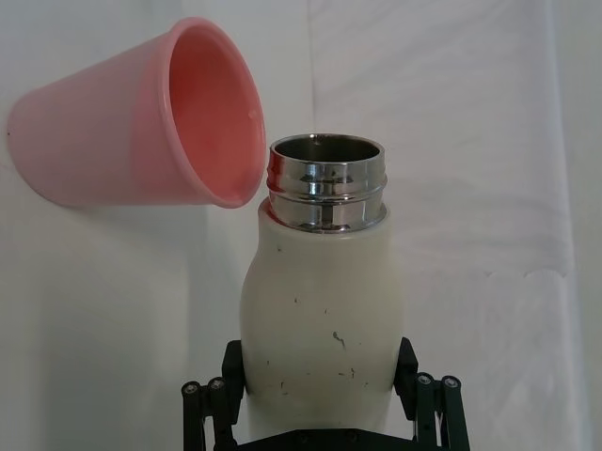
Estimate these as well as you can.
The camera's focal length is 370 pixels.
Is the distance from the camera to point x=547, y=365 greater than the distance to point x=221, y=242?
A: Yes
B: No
A
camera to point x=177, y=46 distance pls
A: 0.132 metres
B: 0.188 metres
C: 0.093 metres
A
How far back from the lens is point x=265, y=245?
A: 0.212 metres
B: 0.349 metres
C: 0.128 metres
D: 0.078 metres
C
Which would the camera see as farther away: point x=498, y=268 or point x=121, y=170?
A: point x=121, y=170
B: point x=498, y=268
B
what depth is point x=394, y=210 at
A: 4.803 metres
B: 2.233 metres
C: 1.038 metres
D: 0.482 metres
D
